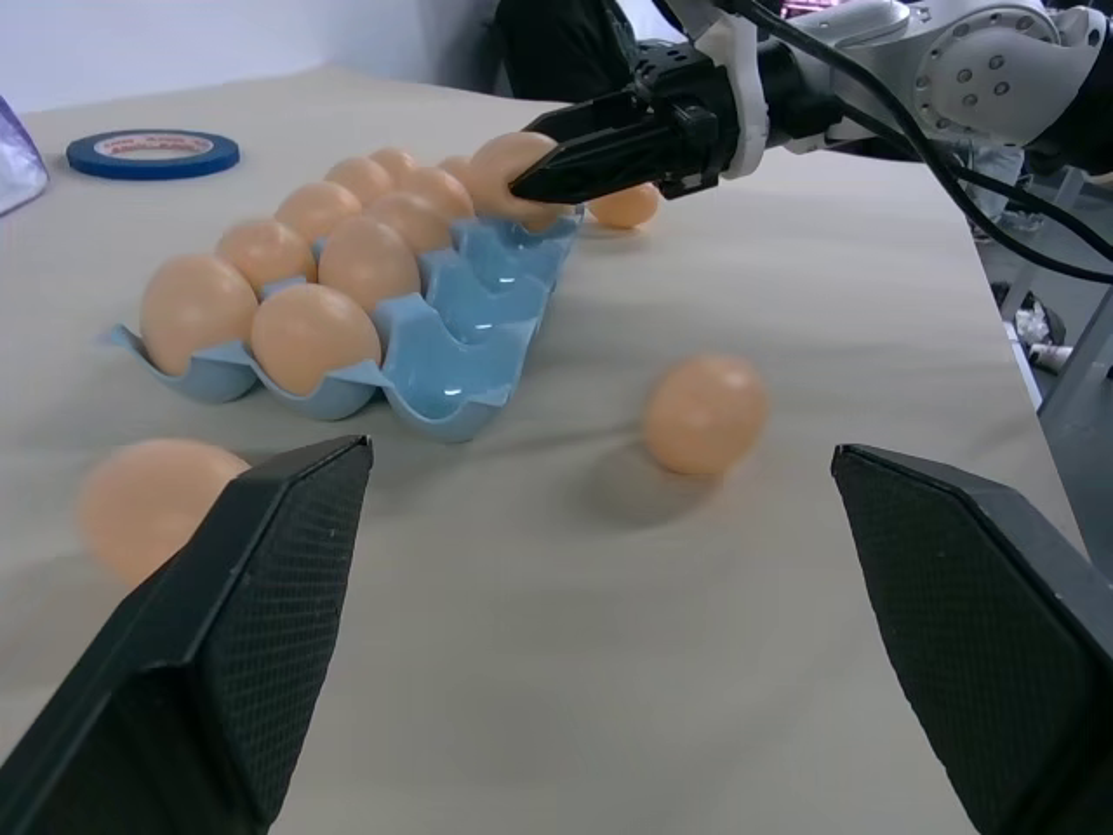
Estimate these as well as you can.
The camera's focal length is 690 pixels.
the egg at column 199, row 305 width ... 0.040 metres
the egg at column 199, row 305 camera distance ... 0.236 metres
